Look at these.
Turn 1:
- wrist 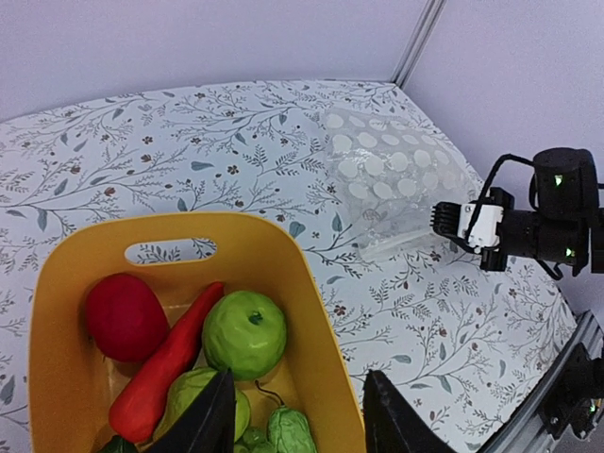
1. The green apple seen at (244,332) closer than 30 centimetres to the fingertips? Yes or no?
yes
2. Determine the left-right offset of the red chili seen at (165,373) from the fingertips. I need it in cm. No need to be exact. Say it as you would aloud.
eleven centimetres left
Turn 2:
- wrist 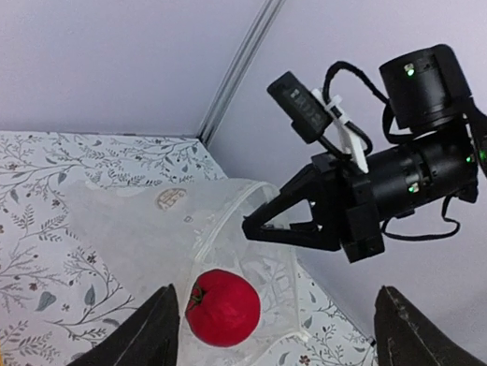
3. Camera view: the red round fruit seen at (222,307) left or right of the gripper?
left
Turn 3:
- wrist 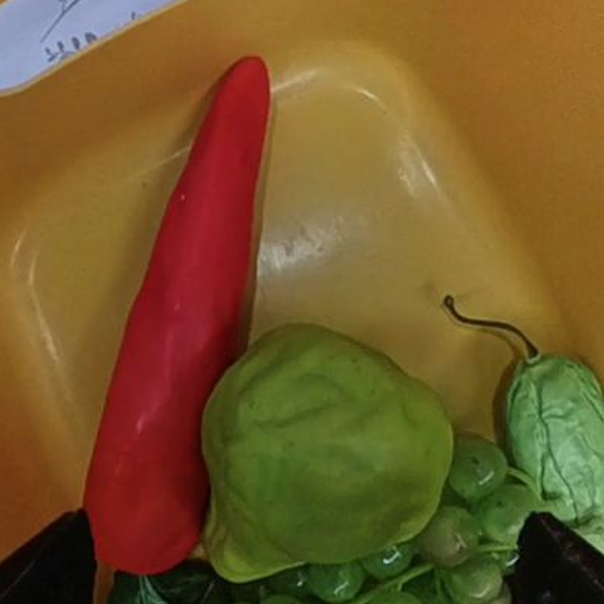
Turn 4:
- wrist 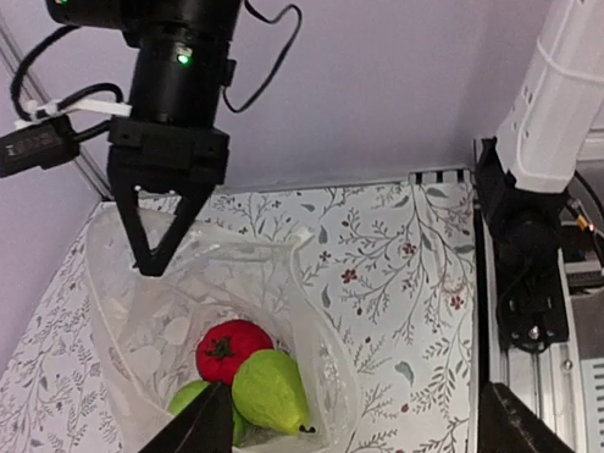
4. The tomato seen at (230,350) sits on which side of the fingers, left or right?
left
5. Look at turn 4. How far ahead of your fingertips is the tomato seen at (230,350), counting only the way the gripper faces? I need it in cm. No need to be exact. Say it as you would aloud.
twenty-one centimetres
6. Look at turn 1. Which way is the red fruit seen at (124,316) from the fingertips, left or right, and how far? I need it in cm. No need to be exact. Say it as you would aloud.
fourteen centimetres left
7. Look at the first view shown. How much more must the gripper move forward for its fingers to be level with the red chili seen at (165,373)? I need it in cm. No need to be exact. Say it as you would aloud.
nine centimetres
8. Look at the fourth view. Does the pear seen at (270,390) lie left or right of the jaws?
left
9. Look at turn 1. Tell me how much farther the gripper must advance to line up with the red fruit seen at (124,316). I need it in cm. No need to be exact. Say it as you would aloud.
ten centimetres
